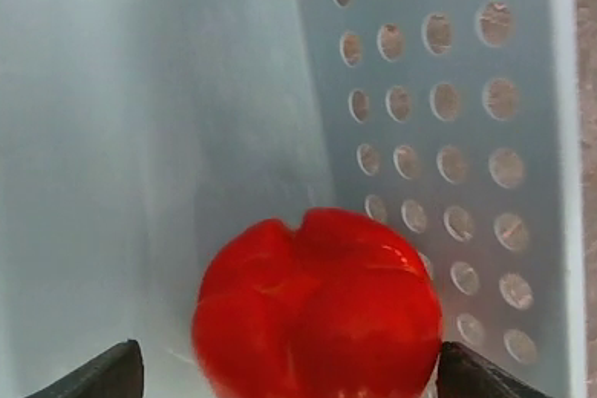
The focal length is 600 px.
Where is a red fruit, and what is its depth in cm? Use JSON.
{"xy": [317, 326], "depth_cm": 13.6}
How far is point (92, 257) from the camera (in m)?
0.16
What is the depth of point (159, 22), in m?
0.15
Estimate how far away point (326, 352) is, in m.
0.13
